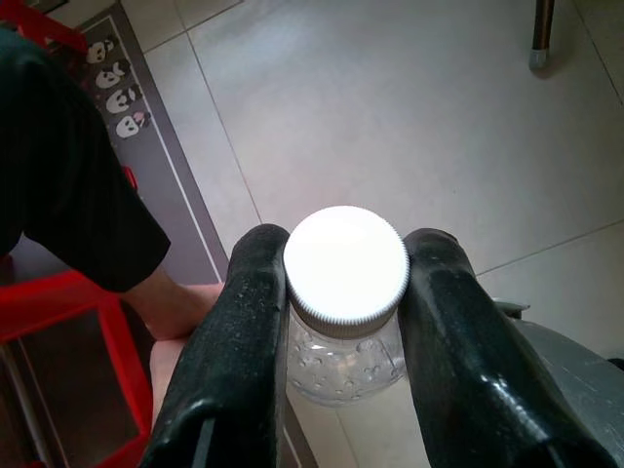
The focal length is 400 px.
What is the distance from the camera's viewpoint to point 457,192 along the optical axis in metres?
0.637

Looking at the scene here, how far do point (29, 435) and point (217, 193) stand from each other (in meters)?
0.639

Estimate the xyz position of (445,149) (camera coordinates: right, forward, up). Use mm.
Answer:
(210, 643, 135)

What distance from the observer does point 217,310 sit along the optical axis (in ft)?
0.216

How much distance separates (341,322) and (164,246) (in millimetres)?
521

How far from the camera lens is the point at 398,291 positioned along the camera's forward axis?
79 millimetres

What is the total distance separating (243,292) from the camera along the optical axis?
6.8cm

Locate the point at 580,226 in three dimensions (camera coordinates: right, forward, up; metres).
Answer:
(0.408, 0.606, 0.008)

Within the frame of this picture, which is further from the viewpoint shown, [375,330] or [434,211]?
[434,211]

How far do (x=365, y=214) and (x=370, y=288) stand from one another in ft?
0.061

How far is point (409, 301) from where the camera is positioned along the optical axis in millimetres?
80

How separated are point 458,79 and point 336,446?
0.652 meters

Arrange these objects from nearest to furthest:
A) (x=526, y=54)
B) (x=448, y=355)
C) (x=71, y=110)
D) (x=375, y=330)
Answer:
(x=448, y=355), (x=375, y=330), (x=71, y=110), (x=526, y=54)

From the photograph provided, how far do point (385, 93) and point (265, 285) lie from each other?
0.655 m

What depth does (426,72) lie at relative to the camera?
65.2cm

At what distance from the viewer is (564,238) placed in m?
0.608

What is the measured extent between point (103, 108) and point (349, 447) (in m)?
0.797

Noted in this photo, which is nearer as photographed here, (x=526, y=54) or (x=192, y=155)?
(x=526, y=54)

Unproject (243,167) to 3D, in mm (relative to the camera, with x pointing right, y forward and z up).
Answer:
(-133, 715, 118)

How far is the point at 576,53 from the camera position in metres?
0.614

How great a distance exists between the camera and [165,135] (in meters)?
0.766

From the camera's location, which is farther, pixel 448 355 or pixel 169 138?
pixel 169 138

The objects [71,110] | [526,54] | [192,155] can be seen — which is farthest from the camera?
[192,155]
